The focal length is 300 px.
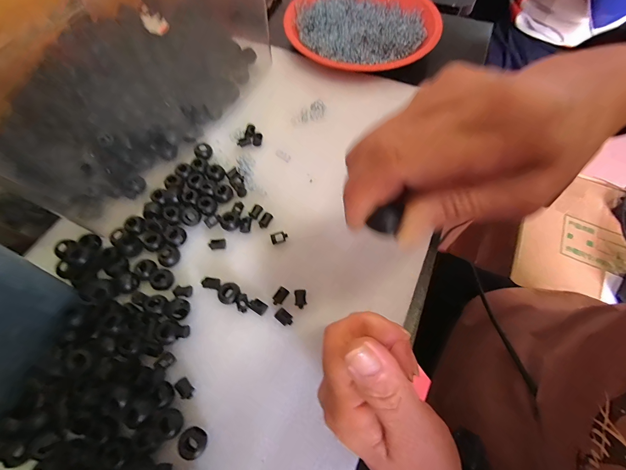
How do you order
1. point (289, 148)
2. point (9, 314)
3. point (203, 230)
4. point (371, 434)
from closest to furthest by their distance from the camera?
point (371, 434) → point (9, 314) → point (203, 230) → point (289, 148)

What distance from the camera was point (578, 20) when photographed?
60.0 centimetres

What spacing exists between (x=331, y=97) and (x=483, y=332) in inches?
12.58

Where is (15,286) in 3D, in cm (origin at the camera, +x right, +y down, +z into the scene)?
(-17.9, 3.1, 18.0)

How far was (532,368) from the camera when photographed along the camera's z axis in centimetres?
27.8

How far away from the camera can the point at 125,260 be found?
0.827ft

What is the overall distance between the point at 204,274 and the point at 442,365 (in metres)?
0.309

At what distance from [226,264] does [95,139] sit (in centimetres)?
17.6

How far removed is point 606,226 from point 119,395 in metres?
0.794

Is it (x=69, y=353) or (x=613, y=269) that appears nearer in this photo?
(x=69, y=353)

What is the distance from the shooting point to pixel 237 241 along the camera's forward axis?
0.861 ft

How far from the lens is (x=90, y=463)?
18.7cm

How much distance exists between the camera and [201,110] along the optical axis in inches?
12.58

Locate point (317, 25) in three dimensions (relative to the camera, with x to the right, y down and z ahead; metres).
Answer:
(0.006, -0.268, 0.383)

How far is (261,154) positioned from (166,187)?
96 mm

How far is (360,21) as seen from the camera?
395mm

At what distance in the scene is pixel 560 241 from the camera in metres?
0.556

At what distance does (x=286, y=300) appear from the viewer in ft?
0.781

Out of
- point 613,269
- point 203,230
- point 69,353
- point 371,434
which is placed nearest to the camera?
point 371,434

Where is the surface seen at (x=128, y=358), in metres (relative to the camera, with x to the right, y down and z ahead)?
(-0.134, 0.089, 0.216)

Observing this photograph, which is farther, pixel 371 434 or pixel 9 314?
pixel 9 314

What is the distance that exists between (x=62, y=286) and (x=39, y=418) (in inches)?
3.35

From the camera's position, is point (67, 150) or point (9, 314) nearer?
point (9, 314)
